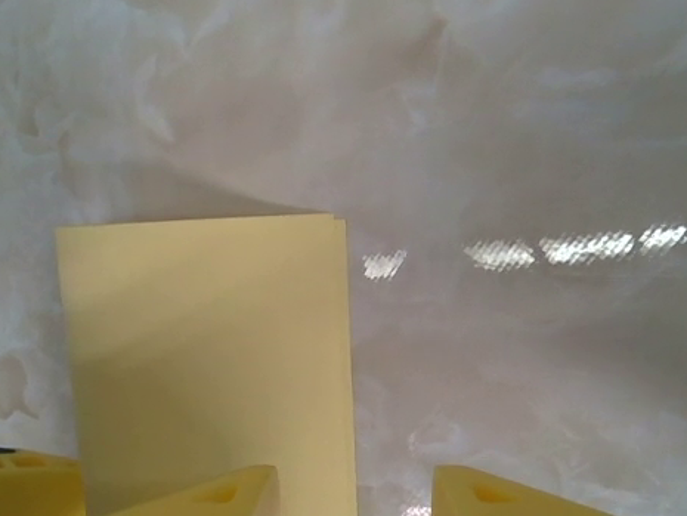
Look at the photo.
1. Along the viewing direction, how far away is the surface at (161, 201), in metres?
Approximately 0.175 metres
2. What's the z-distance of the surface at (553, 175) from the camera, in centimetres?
Approximately 11.4 centimetres
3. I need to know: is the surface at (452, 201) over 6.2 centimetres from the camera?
Yes
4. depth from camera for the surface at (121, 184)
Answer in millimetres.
Approximately 184 millimetres
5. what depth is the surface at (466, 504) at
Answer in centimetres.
Approximately 7.4 centimetres
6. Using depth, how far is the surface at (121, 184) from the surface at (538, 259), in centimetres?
Approximately 13.0 centimetres
